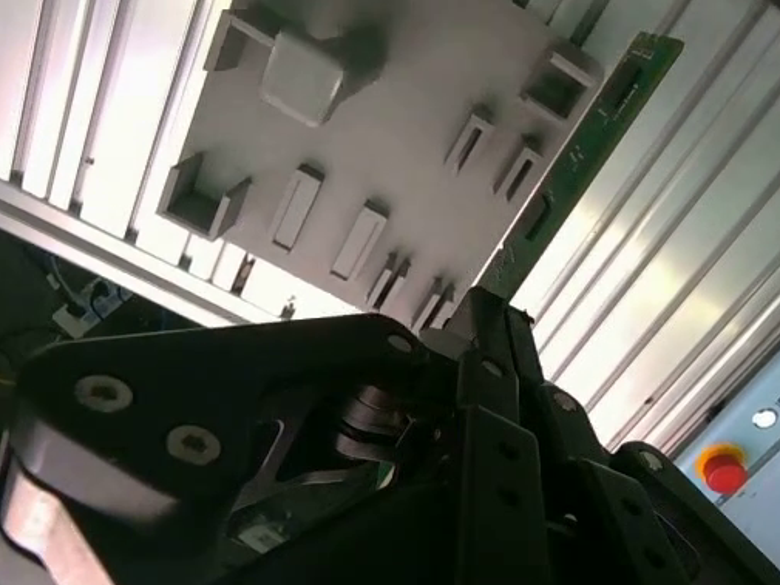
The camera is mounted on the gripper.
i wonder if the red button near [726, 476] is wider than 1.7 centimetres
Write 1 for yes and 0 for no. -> 1
